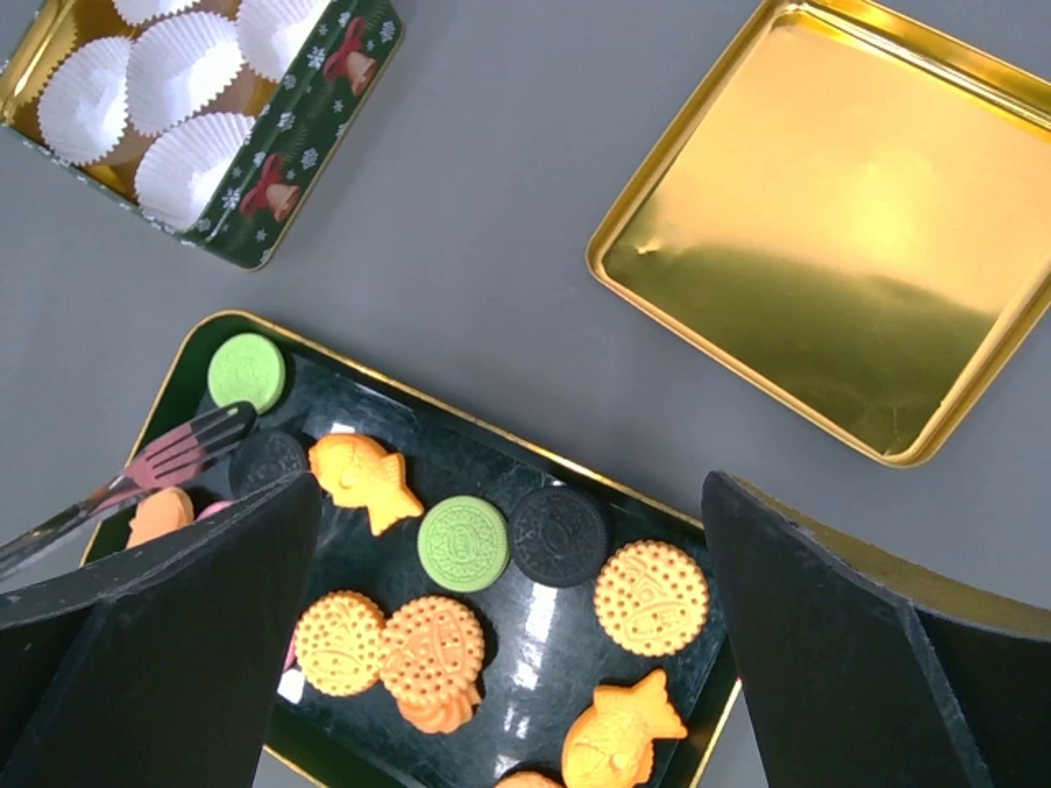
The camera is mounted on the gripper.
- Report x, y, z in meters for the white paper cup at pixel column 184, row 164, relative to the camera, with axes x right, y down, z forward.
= (-0.182, -0.126, 0.342)
